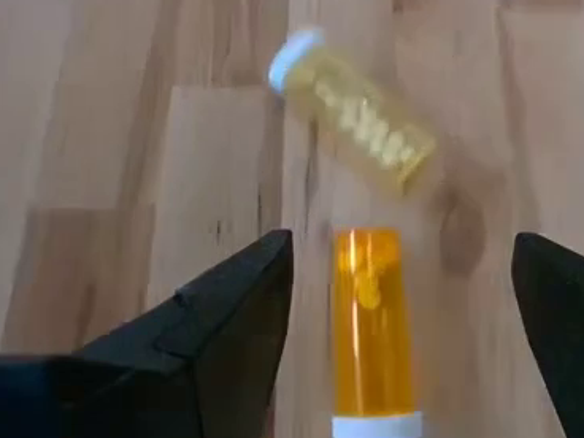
<question>If the screen darkens row by row starting at the bottom, which of the orange medicine bottle at (x=375, y=419) or the yellow pill bottle at (x=383, y=142) goes dark first?
Options: the yellow pill bottle | the orange medicine bottle</question>
<answer>the orange medicine bottle</answer>
<question>Discarding the one that sits higher in the picture, which of the white cap at (x=305, y=42) or the yellow pill bottle at (x=383, y=142) is kept?
Options: the yellow pill bottle | the white cap</question>
<answer>the yellow pill bottle</answer>
